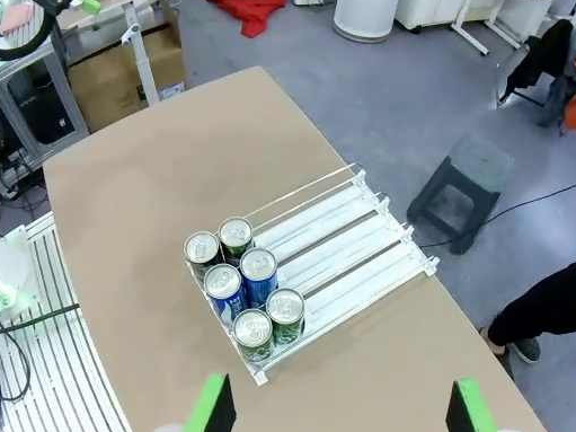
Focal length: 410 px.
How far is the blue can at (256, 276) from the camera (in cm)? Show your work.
True size ≈ 4.5 cm
Opposite edges: (244, 280), (276, 272)
Apparent size = √((276 - 244)² + (280 - 272)²) = 33 px
Depth = focal length · true size / apparent size = 410 · 4.5 / 33 = 55.9 cm
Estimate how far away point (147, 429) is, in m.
0.571
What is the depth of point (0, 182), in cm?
145.6
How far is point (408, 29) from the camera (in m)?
2.375
